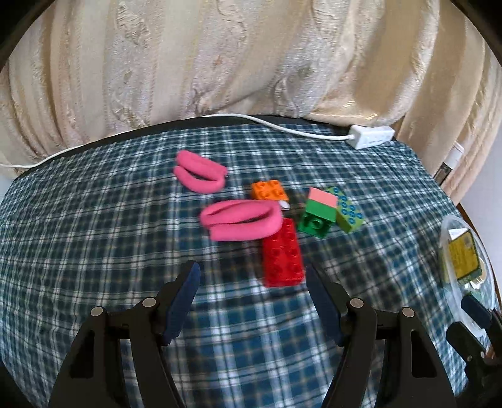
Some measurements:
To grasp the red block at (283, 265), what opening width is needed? 1.3 inches
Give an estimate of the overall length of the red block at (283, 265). 2.1 inches
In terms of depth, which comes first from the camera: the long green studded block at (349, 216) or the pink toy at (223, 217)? The pink toy
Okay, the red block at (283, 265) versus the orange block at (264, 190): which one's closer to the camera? The red block
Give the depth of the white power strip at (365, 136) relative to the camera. 12.4 inches
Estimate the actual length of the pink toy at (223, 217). 3.0 inches
